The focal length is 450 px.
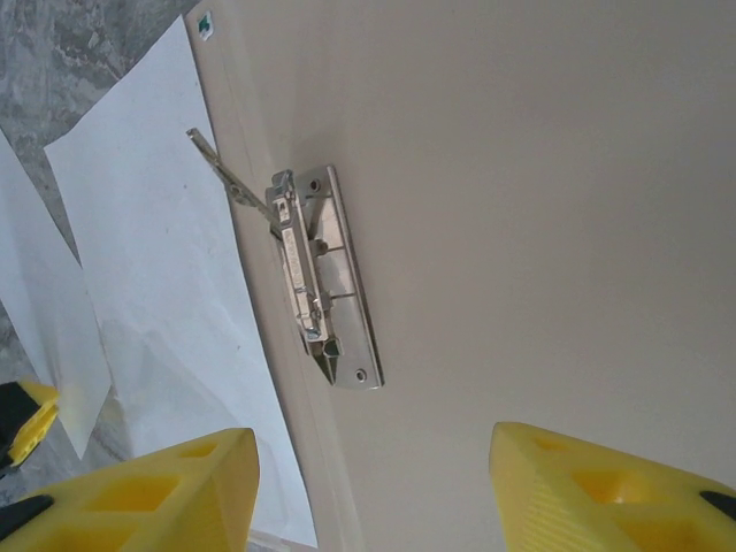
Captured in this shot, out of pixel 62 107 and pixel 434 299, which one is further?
pixel 62 107

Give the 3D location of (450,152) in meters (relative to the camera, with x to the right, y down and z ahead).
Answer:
(0.029, -0.045, 0.163)

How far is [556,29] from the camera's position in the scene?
0.14 meters

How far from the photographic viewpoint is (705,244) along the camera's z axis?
0.403 feet

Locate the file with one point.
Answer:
(150, 229)

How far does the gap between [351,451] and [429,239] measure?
0.12m

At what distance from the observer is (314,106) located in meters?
0.20

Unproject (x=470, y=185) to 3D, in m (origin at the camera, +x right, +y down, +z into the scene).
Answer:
(0.036, -0.032, 0.160)

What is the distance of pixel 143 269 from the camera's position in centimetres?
31.3

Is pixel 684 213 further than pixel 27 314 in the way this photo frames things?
No

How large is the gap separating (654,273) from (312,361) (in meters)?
0.15

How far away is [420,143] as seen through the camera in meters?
0.17

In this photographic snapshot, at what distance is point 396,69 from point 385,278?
0.270 ft

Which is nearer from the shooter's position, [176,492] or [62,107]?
[176,492]

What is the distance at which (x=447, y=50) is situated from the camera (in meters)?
0.16

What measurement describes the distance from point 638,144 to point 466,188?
0.06 m

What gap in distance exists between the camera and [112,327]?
36.1cm

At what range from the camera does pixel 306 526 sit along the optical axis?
0.832 feet

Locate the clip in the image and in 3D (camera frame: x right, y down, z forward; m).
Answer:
[316, 277], at (-0.024, 0.001, 0.205)
